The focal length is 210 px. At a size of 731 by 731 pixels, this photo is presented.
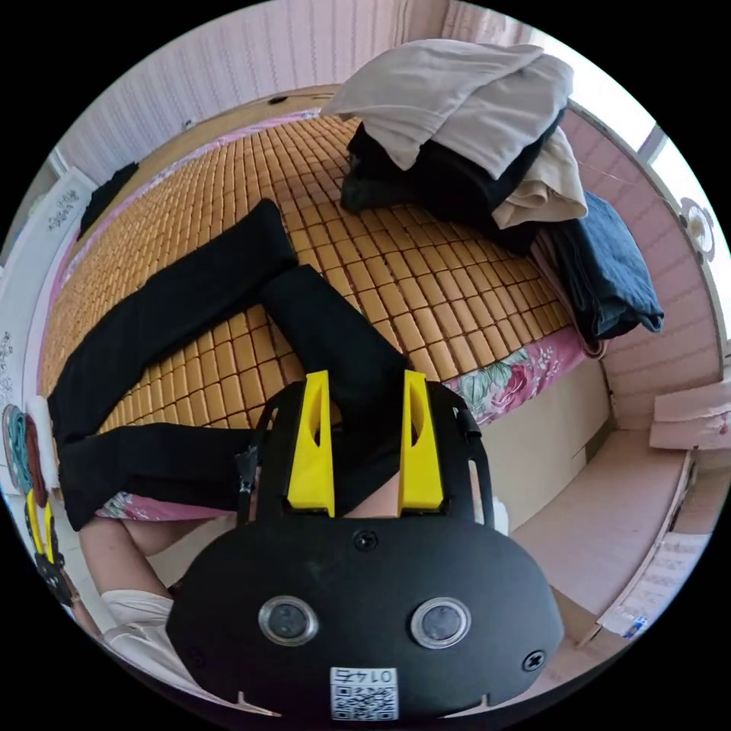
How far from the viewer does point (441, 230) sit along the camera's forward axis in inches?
12.12

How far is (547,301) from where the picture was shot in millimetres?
291

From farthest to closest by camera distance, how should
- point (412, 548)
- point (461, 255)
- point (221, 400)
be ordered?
point (461, 255)
point (221, 400)
point (412, 548)

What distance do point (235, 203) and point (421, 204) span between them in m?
0.385

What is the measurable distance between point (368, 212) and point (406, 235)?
0.082m

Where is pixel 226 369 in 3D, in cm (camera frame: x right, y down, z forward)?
(-18.7, -0.4, 25.2)

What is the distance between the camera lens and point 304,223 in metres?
0.302

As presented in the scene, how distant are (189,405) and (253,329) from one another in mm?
145

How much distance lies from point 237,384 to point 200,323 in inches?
4.38

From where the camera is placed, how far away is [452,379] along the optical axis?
26.5cm

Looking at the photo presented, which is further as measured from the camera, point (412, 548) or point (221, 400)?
point (221, 400)

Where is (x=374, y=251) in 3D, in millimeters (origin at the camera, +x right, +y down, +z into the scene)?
(12, -180, 292)

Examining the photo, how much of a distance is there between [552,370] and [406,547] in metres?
0.411

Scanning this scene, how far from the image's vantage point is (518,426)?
2.819 ft

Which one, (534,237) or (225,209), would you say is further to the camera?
(225,209)

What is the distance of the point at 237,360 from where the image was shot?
25.4 centimetres

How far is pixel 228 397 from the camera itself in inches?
9.63

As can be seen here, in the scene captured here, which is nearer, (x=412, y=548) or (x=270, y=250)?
(x=412, y=548)

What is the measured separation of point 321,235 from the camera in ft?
0.971

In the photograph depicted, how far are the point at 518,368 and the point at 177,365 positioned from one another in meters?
0.516

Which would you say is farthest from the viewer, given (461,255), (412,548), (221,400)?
(461,255)

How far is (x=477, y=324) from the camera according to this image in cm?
28.0

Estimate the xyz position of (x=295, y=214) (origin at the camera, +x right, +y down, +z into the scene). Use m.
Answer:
(-0.125, -0.279, 0.306)
